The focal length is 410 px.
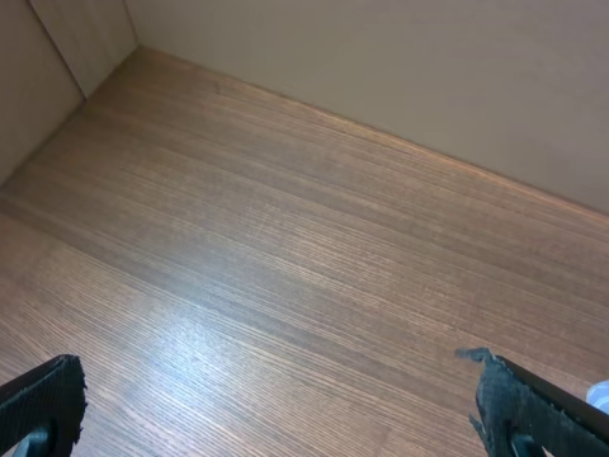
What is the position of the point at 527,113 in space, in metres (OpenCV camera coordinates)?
(0.201, -0.104, 0.381)

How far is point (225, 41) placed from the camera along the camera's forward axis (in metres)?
0.479

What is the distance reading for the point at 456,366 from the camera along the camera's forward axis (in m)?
0.359

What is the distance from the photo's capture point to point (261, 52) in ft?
1.533

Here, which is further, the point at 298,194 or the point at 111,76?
the point at 111,76

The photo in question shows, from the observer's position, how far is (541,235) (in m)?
0.417

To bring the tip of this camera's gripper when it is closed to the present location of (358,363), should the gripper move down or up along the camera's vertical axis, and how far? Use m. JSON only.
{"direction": "down", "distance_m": 0.084}

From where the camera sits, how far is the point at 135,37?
548mm

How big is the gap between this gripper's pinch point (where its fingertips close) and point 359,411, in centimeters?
27.8

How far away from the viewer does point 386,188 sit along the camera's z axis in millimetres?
445

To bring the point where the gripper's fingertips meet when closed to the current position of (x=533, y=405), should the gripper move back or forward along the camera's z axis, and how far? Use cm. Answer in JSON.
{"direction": "back", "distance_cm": 1.8}

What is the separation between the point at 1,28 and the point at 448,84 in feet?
1.429

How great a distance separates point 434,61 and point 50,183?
0.428 meters

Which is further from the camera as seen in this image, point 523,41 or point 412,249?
point 412,249

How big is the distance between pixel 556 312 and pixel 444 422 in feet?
0.478

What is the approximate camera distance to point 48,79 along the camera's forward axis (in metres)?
0.456

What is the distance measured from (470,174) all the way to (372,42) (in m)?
0.174

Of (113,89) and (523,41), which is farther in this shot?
(113,89)

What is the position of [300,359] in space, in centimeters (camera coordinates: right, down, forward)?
(-0.4, 11.5, 36.2)

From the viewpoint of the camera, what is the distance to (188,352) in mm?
365

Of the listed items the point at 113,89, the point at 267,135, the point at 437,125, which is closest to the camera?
the point at 437,125

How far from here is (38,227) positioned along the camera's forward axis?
42.7cm

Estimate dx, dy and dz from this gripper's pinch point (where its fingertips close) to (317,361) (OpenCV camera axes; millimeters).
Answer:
(17, 82, 266)

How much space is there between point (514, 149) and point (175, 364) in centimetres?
38.5

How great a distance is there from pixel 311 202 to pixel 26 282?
30.1cm

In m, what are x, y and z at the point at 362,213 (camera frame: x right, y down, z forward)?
(0.059, -0.015, 0.431)

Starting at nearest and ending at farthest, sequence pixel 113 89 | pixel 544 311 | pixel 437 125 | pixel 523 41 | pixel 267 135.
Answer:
pixel 523 41
pixel 544 311
pixel 437 125
pixel 267 135
pixel 113 89
